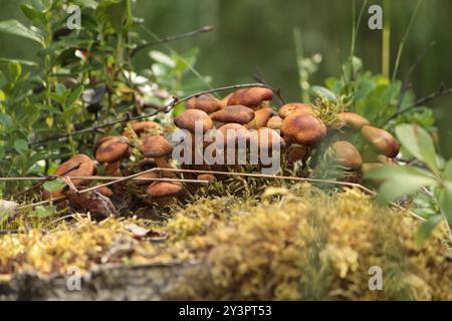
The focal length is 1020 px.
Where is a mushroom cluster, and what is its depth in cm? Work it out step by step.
Pixel: (231, 129)
Endpoints: (56, 172), (388, 132)
Span in the image = √((388 − 56)² + (172 − 132)²) = 334 px
True span ≈ 20.0 cm
Distance from the camera = focal length × true span / span in the image = 1020 × 20.0 / 334 = 61.1 cm
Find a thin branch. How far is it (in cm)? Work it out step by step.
Pixel: (153, 113)
Endpoints: (28, 143), (279, 89)
Span in the image = √((279 − 28)² + (143 − 89)²) = 257 px
True span ≈ 15.9 cm
Distance from the camera = focal length × true span / span in the image = 1020 × 15.9 / 257 = 63.1 cm
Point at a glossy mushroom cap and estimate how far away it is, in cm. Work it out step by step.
Pixel: (74, 173)
Endpoints: (44, 197), (90, 158)
Span in the image = √((90 − 44)² + (197 − 158)²) = 60 px
True span ≈ 3.7 cm
Distance from the camera = focal length × true span / span in the image = 1020 × 3.7 / 60 = 62.9 cm
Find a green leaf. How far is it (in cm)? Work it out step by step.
Pixel: (399, 182)
Endpoints: (366, 178), (434, 179)
Span in the image = √((434 − 366)² + (179 − 178)²) = 68 px
True span ≈ 3.2 cm
Distance from the camera = focal length × true span / span in the image = 1020 × 3.2 / 68 = 48.0 cm
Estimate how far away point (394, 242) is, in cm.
50.8
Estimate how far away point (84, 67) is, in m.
0.69
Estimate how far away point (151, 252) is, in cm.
51.3
